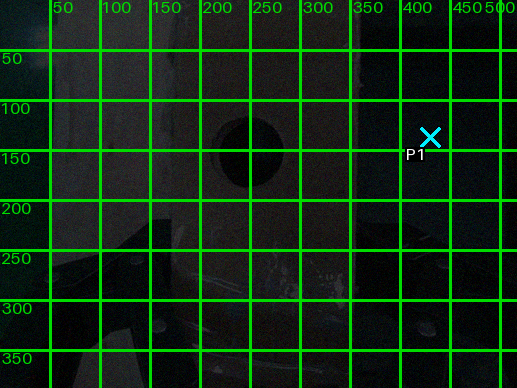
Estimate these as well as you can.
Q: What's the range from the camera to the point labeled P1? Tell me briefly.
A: Approximately 39.5 cm.
